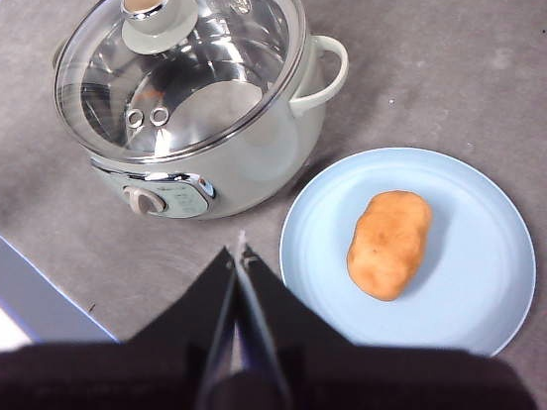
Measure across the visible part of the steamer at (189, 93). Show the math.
Physical size ≈ 23.2 cm
Endpoints: (97, 171), (301, 2)
Size in pixels = √((301 − 97)² + (171 − 2)²) = 265 px
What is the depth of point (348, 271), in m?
0.37
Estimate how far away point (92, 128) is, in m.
0.41
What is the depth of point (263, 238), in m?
0.44
